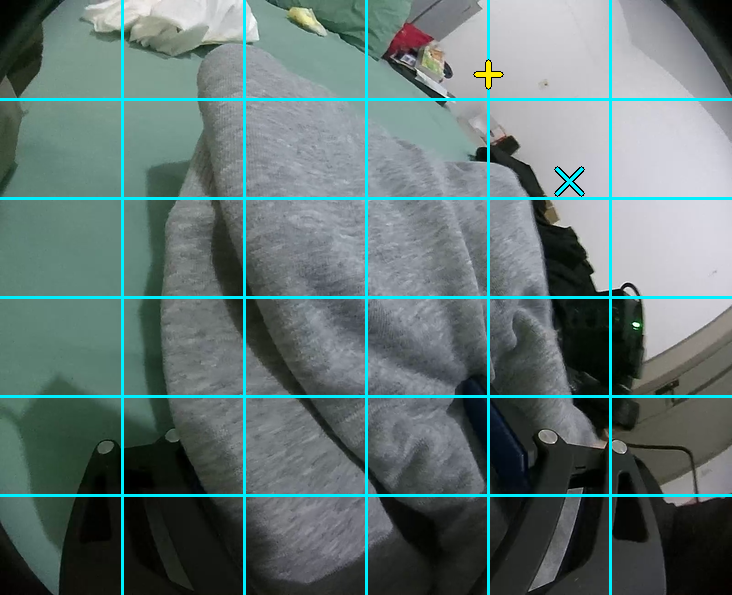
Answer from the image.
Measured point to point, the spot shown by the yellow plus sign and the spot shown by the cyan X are 1.01 m apart.
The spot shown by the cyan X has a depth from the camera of 1.59 m.
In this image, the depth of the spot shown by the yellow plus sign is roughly 1.36 m.
